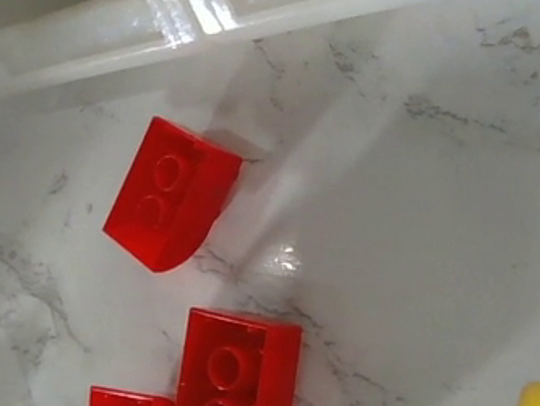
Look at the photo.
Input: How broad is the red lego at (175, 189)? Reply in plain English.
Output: For the red lego at (175, 189), the width is 36 mm.
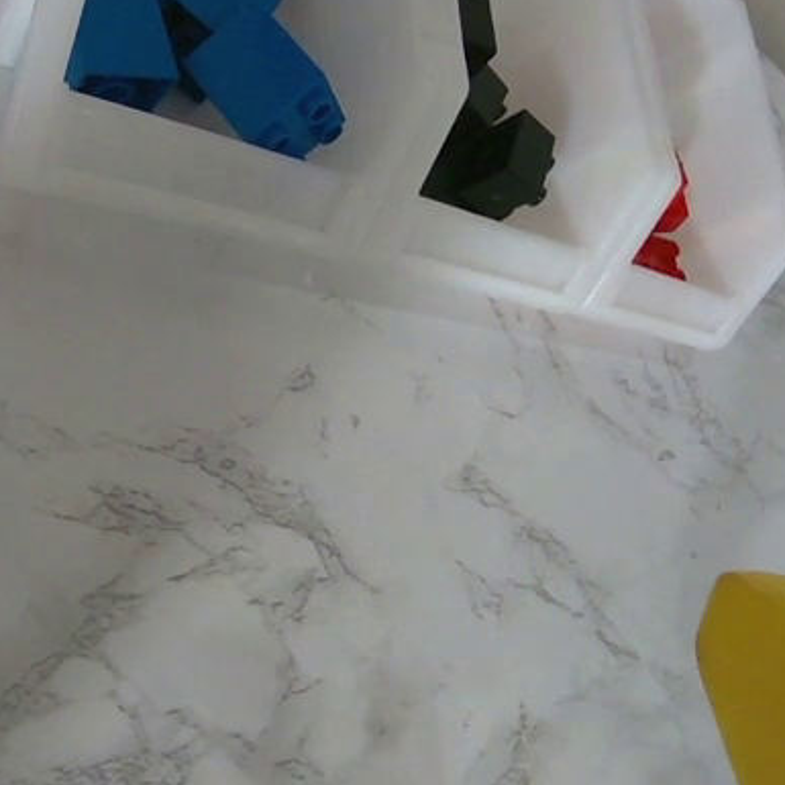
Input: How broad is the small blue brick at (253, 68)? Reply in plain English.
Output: For the small blue brick at (253, 68), the width is 33 mm.
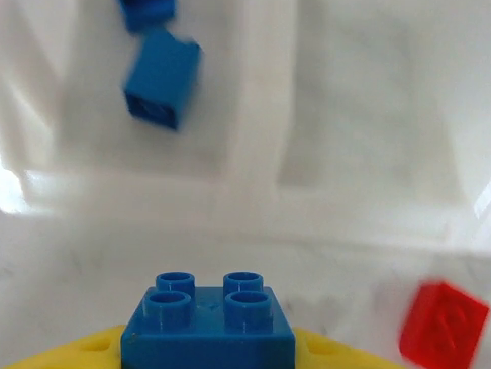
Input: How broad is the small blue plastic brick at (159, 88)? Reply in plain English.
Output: For the small blue plastic brick at (159, 88), the width is 33 mm.
